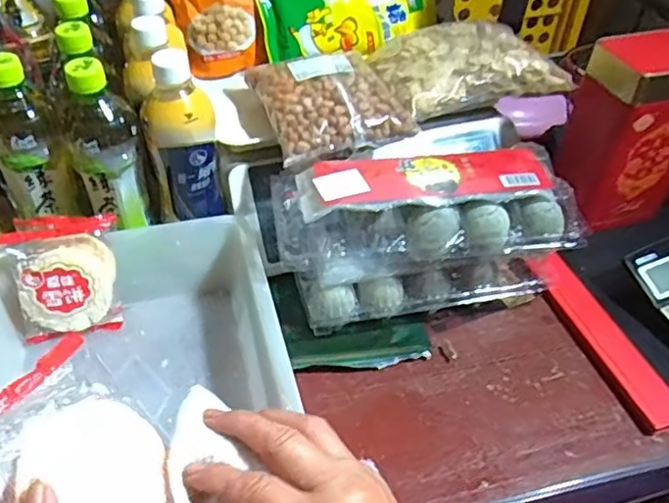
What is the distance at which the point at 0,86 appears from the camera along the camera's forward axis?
0.49 metres

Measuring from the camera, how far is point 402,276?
559 mm

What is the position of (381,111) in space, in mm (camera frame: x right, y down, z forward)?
(43, -132, 586)

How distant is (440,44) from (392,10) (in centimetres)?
8.7

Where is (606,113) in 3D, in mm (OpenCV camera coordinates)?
(250, -127, 586)

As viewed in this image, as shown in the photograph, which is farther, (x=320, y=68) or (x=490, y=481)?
(x=320, y=68)

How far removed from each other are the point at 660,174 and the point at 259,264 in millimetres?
414

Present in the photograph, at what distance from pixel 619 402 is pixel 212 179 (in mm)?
407

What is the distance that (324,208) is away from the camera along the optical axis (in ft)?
1.59

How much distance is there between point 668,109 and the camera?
0.57m

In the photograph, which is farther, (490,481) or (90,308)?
(90,308)

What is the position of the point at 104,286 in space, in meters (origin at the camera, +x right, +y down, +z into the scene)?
(-0.206, 0.032, 0.530)

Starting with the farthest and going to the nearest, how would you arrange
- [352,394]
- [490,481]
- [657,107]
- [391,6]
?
[391,6] → [657,107] → [352,394] → [490,481]

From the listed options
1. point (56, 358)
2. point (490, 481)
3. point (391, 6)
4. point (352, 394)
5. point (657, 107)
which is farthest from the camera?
point (391, 6)

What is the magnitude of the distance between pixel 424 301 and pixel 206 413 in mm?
287

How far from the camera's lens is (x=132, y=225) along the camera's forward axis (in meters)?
0.58

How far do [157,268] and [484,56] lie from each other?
406 mm

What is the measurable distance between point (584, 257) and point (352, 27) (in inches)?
14.00

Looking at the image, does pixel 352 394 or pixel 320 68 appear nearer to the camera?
pixel 352 394

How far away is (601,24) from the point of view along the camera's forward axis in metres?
1.01

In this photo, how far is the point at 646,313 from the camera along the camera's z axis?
573mm

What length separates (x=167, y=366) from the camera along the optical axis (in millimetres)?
523

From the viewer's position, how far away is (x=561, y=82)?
26.53 inches
